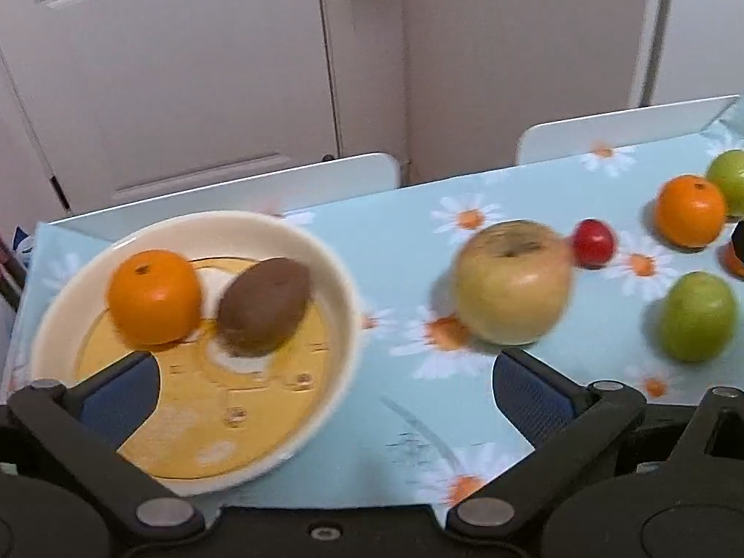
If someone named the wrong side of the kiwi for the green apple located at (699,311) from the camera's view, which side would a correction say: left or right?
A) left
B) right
B
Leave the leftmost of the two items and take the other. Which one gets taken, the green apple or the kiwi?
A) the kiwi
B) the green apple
B
